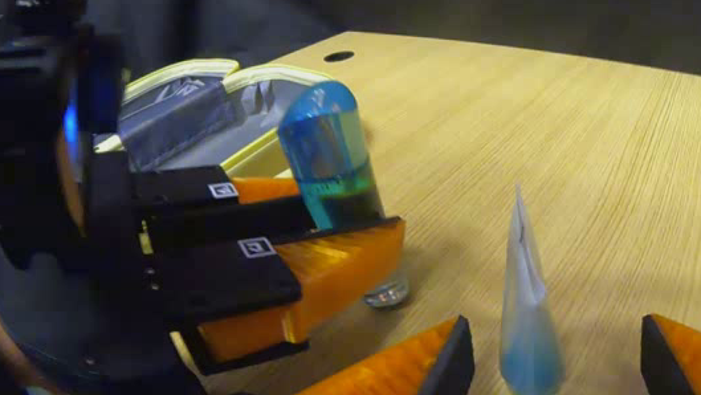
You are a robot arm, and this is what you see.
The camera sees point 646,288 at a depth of 8.5 in.
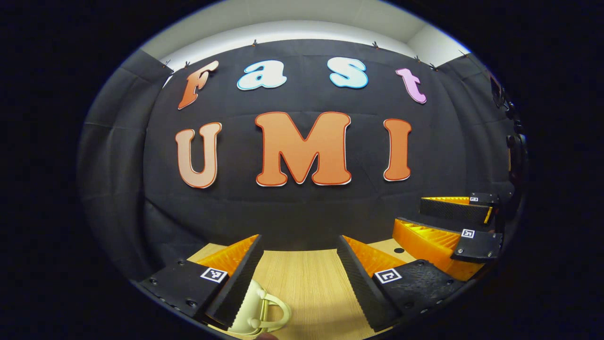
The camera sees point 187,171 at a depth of 23.1 in.
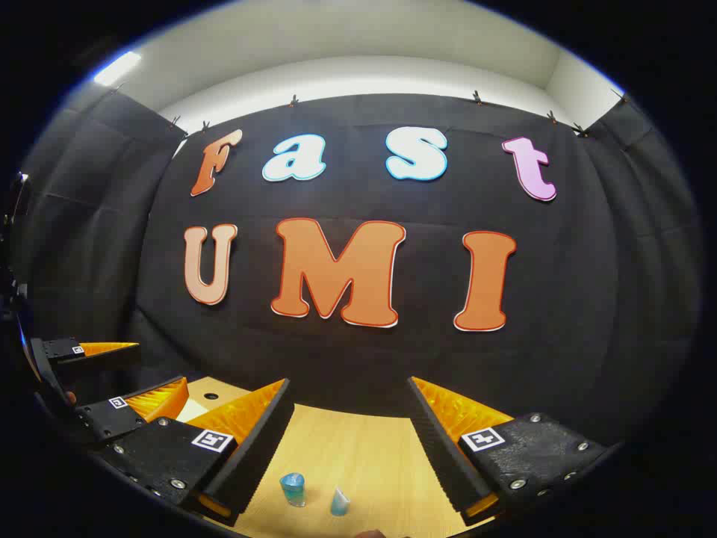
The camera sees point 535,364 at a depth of 21.1 in.
